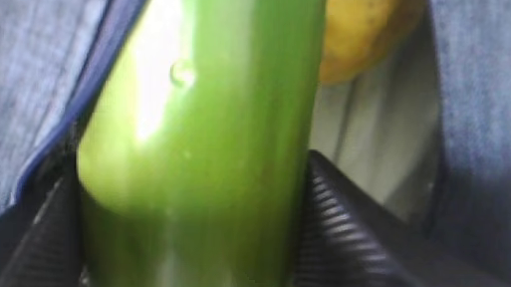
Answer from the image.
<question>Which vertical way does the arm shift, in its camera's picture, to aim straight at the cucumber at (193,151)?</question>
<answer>up</answer>
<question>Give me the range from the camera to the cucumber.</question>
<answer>8.5 centimetres</answer>
